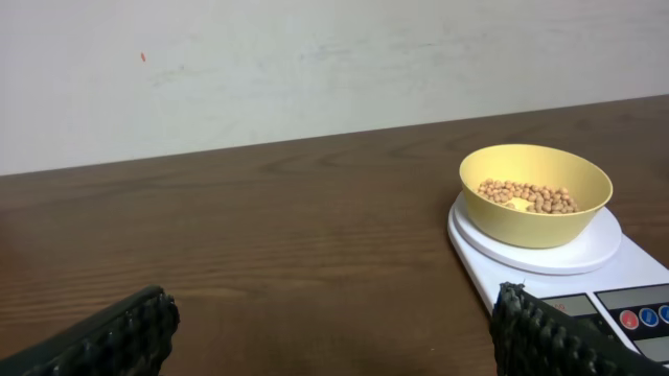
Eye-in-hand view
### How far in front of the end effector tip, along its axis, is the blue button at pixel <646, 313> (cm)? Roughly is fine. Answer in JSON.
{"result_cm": 10}

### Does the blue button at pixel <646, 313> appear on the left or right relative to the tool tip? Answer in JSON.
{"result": "right"}

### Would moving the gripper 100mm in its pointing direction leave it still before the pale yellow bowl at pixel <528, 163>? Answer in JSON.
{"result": true}

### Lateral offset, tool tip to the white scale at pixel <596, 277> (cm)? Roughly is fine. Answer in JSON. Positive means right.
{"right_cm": 20}

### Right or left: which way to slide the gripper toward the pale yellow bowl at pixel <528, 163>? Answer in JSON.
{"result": "right"}

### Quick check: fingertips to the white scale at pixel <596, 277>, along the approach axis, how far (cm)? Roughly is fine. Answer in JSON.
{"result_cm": 13}

